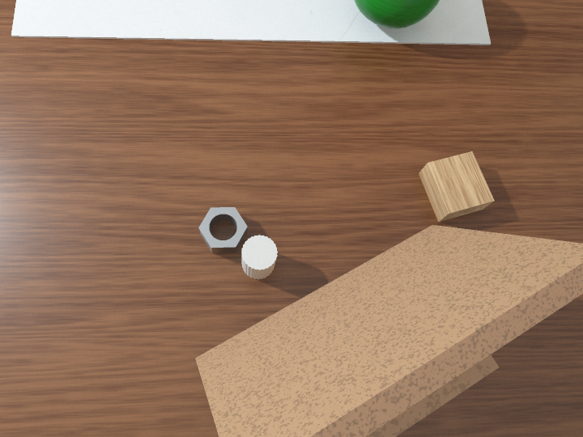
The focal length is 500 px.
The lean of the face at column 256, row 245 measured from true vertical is 90 degrees.
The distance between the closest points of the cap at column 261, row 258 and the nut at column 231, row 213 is 0.5 cm.
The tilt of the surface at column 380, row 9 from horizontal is 88 degrees.
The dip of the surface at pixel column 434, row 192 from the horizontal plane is 90 degrees.
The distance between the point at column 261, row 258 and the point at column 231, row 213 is 4.0 cm.
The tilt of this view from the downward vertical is 19 degrees.
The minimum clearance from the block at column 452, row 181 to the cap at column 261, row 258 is 11.3 cm.
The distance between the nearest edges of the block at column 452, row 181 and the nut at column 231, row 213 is 12.4 cm.
